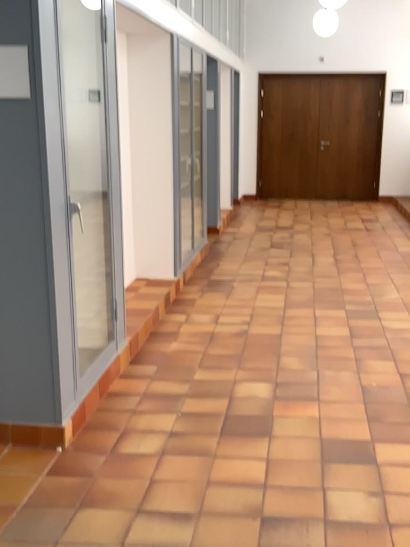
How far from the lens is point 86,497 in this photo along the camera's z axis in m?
3.10

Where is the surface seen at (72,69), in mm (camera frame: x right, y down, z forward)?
(-701, -1074, 4071)

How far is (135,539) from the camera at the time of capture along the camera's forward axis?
2.80m

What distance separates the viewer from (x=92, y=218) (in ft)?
14.6

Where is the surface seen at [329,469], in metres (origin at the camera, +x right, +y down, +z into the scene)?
(0.56, 0.88, 3.34)

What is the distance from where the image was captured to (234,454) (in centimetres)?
349

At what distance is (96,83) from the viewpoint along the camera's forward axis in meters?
4.42

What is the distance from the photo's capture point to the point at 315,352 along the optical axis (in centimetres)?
495

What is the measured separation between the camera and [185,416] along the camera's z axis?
3948mm

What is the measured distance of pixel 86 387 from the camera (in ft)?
14.1

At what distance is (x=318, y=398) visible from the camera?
419 cm
